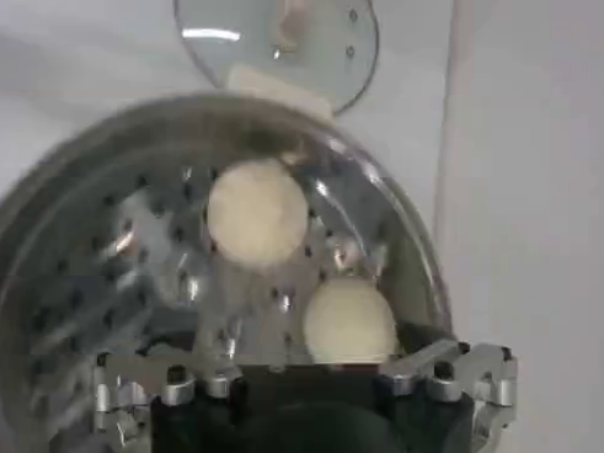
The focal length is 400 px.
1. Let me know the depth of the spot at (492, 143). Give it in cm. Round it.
54 centimeters
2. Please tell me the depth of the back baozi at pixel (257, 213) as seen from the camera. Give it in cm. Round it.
27 centimeters
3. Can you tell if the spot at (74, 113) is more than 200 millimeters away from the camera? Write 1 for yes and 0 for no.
1
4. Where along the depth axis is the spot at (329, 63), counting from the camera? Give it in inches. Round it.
22 inches
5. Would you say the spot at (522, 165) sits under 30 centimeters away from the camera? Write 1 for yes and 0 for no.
0
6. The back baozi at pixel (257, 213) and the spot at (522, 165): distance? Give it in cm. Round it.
37 centimeters
